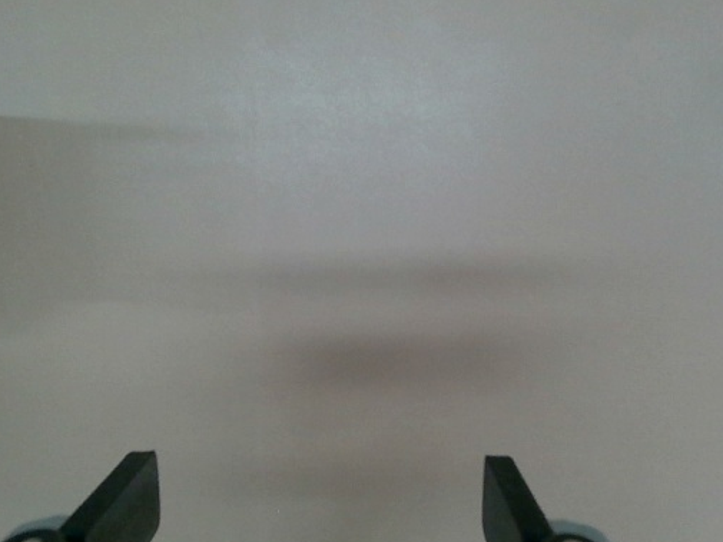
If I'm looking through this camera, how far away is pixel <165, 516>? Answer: 586 mm.
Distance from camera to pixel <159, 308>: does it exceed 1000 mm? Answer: No.
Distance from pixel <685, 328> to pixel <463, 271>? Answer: 230 mm.
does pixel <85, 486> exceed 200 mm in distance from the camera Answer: Yes.
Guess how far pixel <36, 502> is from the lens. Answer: 585 mm.
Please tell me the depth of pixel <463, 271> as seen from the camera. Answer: 538 mm.
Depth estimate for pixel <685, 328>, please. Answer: 546 mm.
